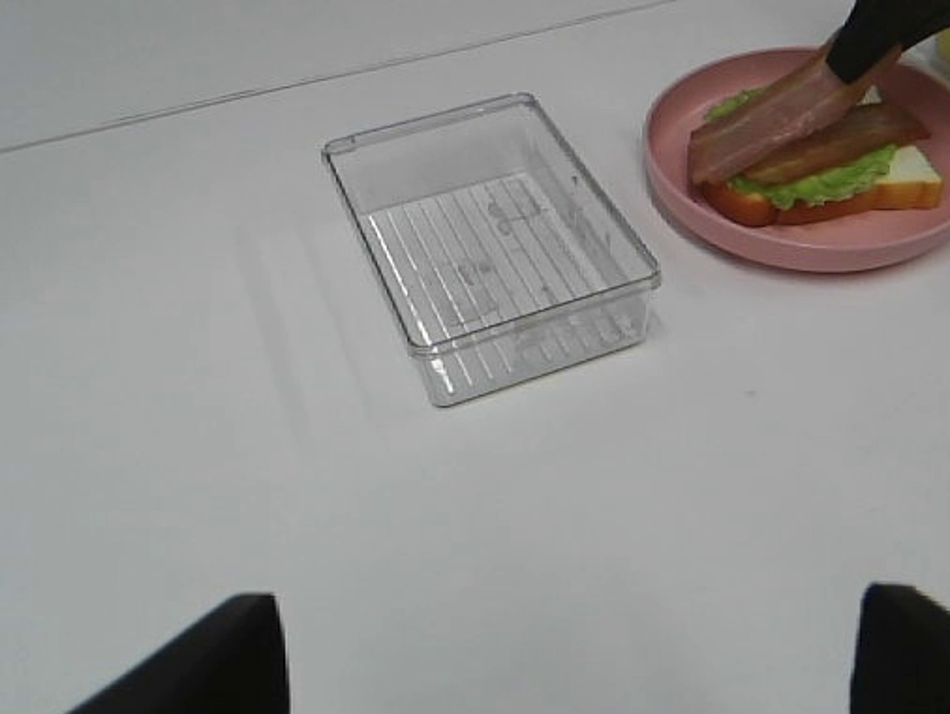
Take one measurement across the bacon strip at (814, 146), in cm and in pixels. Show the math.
True span ≈ 10.8 cm
Edges: (753, 166), (913, 115)
Apparent span = √((913 - 753)² + (166 - 115)²) = 168 px
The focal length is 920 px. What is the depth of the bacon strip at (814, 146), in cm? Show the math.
Distance from the camera = focal length × true span / apparent span = 920 × 10.8 / 168 = 59.1 cm
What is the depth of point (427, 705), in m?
0.370
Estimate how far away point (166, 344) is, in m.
0.508
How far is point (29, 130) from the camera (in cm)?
64.9
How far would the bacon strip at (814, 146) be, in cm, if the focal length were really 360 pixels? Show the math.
Distance from the camera = focal length × true span / apparent span = 360 × 10.8 / 168 = 23.1 cm
